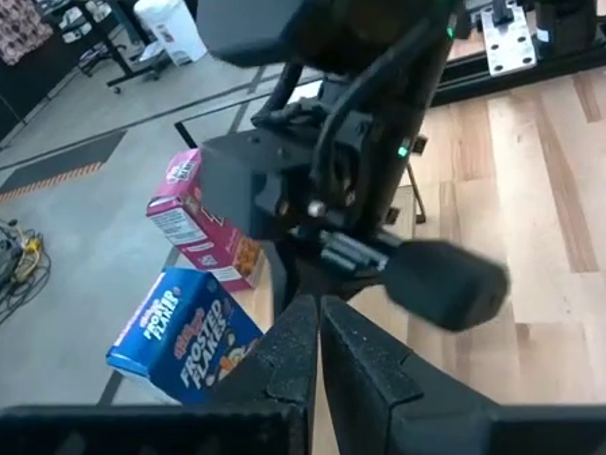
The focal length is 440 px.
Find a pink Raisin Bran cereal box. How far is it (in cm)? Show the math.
Position in the image: (222, 253)
Edge pixels: (167, 174), (240, 289)
Size in the image = sqrt((240 - 167)^2 + (289 - 174)^2) = 136 px
Physical size ≈ 12.6 cm
Distance = focal length * physical size / size in the image = 440 * 12.6 / 136 = 40.8 cm
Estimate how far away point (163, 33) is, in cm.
387.4
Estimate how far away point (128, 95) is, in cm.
418.5
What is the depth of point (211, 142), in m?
0.195
